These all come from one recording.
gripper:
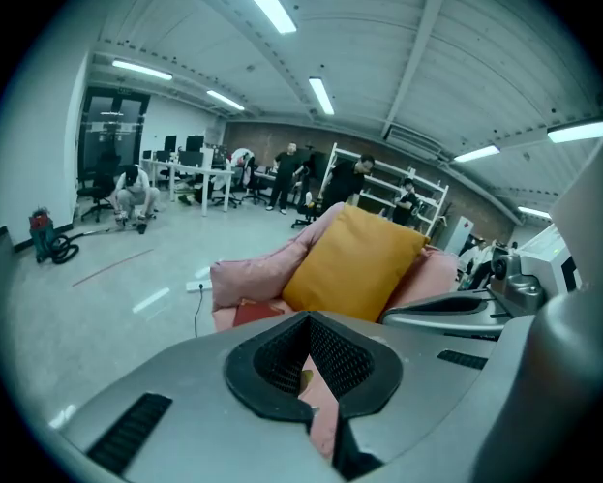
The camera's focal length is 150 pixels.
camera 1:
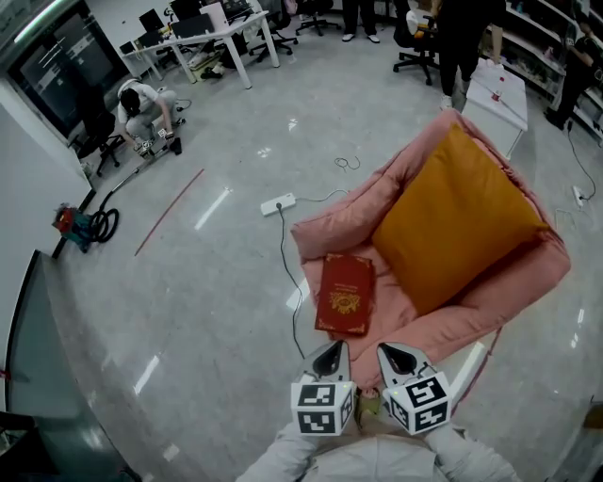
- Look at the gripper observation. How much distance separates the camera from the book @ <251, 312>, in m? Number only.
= 0.43
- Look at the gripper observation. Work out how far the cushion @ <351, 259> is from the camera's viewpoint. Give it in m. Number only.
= 0.48
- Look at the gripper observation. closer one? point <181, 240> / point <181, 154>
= point <181, 240>
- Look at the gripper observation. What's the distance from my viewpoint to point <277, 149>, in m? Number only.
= 4.00
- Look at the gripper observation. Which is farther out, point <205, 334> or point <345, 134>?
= point <345, 134>
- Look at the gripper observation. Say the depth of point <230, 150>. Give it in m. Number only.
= 4.37
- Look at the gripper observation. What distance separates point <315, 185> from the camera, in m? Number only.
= 3.73
